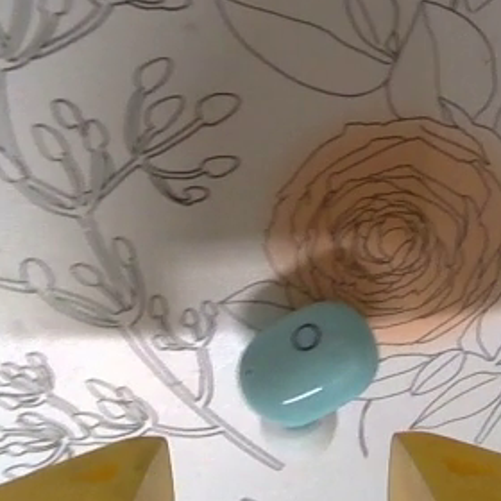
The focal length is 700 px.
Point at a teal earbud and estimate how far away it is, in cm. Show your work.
Location: (308, 367)
Edge pixels: (246, 402), (369, 326)
Size in pixels = sqrt((369 - 246)^2 + (402 - 326)^2) = 145 px
Actual size: about 2.2 cm
Depth = focal length * actual size / size in pixels = 700 * 2.2 / 145 = 10.6 cm
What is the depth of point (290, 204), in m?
0.103
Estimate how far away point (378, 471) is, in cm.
12.3
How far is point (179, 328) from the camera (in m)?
0.110
